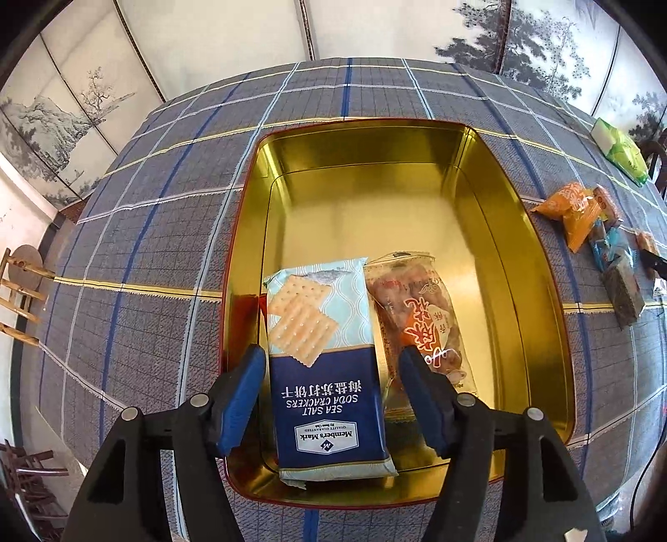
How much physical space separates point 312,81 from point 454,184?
0.29 m

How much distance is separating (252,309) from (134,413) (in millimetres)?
97

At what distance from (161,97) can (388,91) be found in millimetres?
749

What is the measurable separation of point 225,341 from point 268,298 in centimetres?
3.5

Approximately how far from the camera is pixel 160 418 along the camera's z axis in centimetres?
6.3

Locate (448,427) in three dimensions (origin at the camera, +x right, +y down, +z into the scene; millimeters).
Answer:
(34, 42, 61)

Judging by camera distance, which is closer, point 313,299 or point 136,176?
point 313,299

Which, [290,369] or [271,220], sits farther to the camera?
[271,220]

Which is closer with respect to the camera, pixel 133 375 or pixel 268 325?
pixel 268 325

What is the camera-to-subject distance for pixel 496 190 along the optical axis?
0.491 feet

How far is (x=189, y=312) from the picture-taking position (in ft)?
0.57

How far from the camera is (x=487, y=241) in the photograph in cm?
17.0

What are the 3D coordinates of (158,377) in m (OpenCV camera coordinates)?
(-0.134, 0.073, 0.155)

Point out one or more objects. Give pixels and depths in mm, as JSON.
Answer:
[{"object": "gold tin", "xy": [538, 300], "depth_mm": 117}, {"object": "cracker pack", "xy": [325, 367], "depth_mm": 120}]

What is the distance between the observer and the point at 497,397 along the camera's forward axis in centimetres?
12.7

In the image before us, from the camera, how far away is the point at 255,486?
9.1cm

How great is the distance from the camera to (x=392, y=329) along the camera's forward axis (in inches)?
5.18

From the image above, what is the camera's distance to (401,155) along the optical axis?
0.20 m
